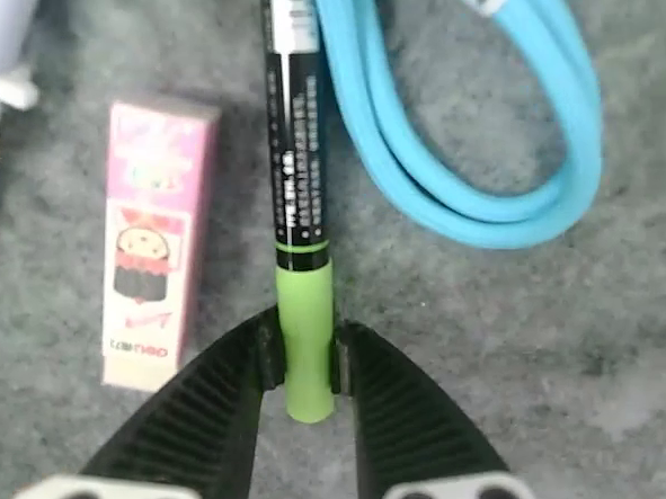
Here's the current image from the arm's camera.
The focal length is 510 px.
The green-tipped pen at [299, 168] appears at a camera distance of 94 mm.
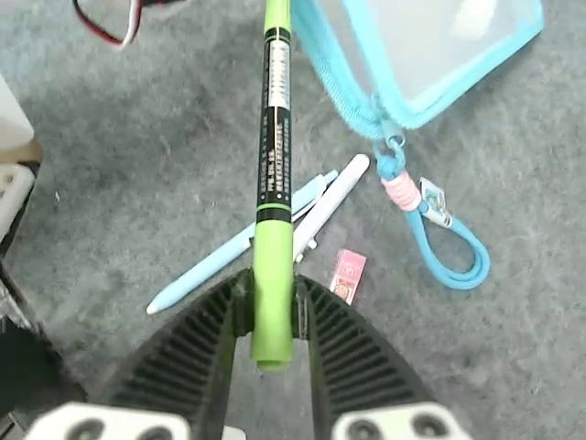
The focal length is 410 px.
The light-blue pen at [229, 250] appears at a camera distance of 256 mm.
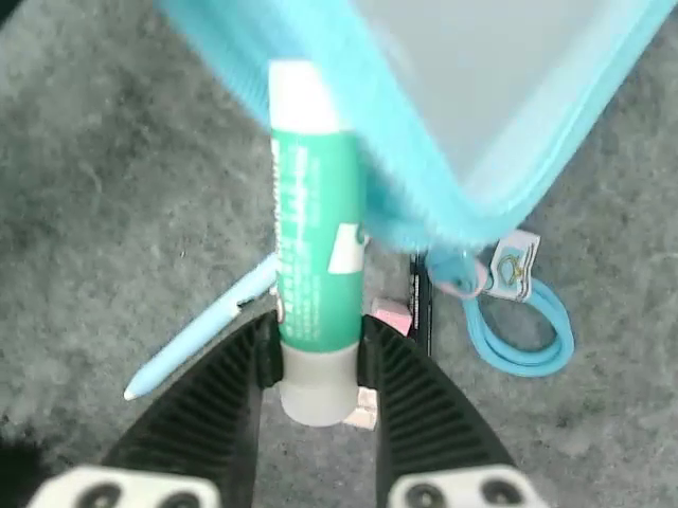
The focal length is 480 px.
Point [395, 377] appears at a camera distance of 105 mm.
